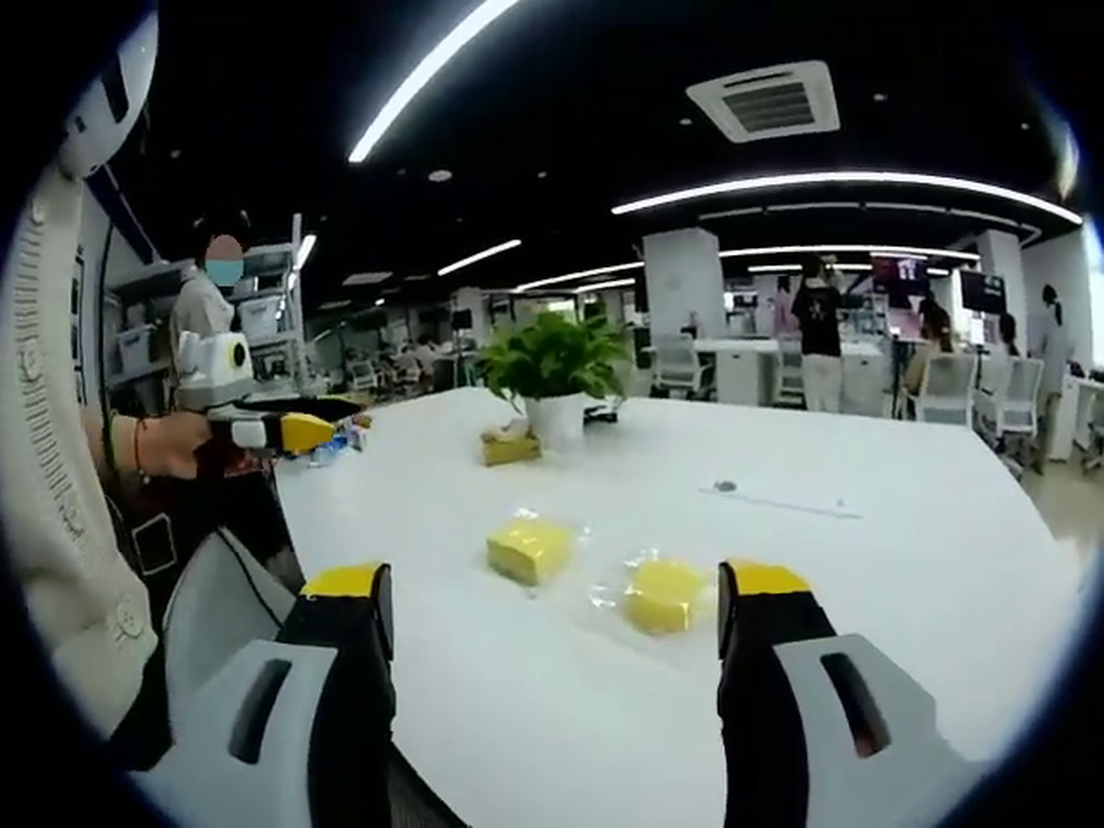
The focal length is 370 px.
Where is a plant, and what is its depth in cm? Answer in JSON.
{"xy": [558, 357], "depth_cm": 81.6}
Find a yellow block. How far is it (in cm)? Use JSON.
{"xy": [530, 551], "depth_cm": 40.5}
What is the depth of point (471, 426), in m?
1.183
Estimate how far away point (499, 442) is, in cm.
80.1
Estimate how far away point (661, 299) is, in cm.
556.2
